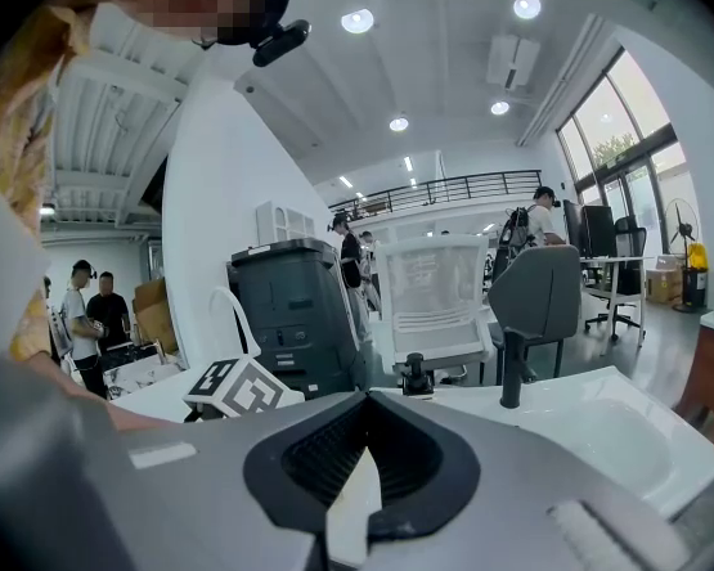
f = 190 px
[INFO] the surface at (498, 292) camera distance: 2.1 ft.
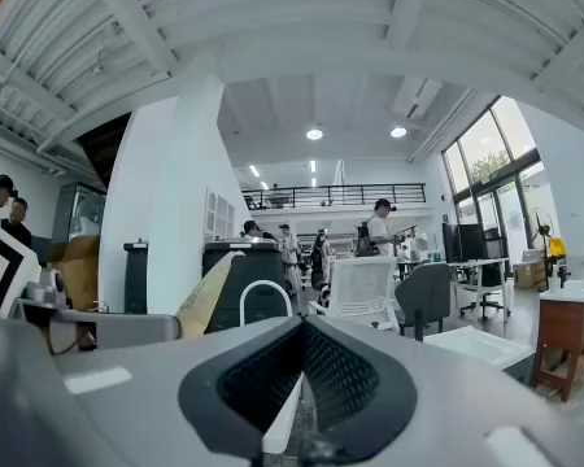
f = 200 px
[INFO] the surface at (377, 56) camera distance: 3.4 ft.
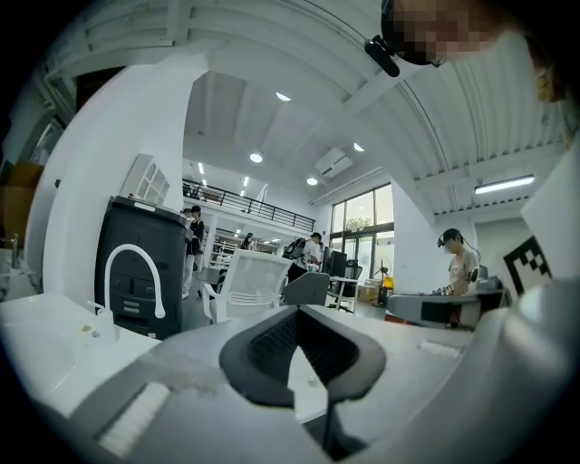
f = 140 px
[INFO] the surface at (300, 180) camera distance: 21.5 ft.
